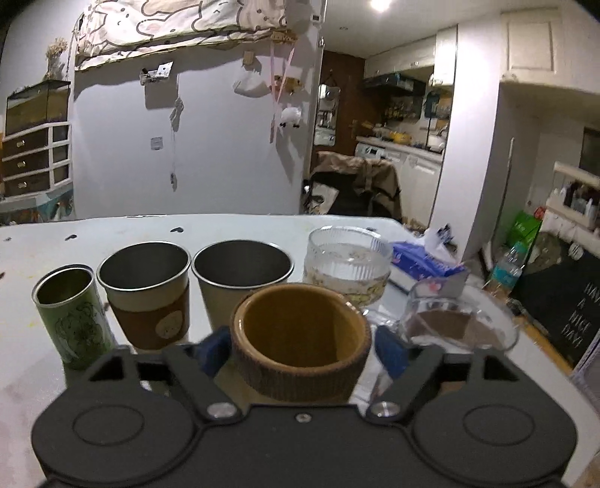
Question: Tell me how far into the scene the spot at pixel (266,234) sits, measured from the camera.
Answer: Depth: 51.5cm.

Question: Which is the more distant of the upright yellow cup and the spot at pixel (325,229)?
Answer: The spot at pixel (325,229), it's more distant.

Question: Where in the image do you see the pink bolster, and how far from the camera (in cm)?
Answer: I can't see the pink bolster here.

